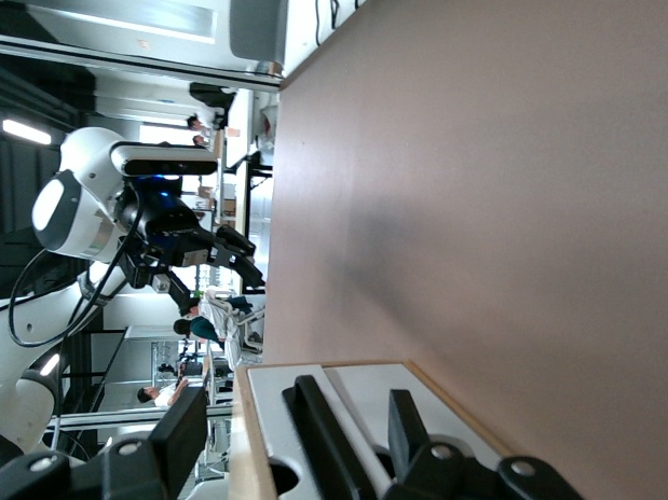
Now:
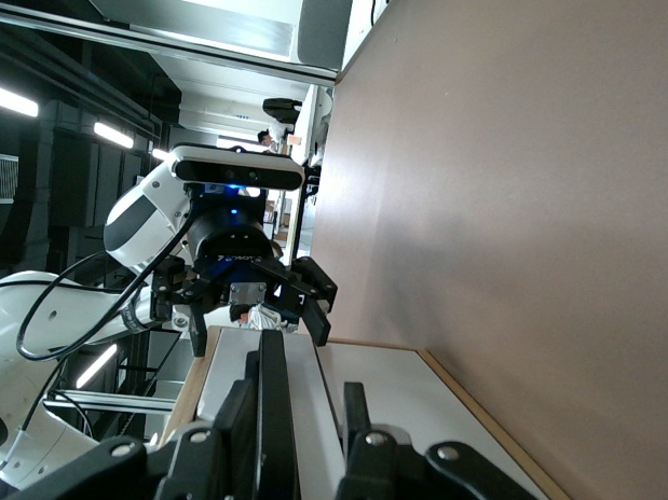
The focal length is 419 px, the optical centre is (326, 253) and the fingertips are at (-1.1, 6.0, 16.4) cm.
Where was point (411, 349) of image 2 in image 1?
[398, 362]
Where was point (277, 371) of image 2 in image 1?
[321, 405]
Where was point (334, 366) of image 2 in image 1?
[345, 387]
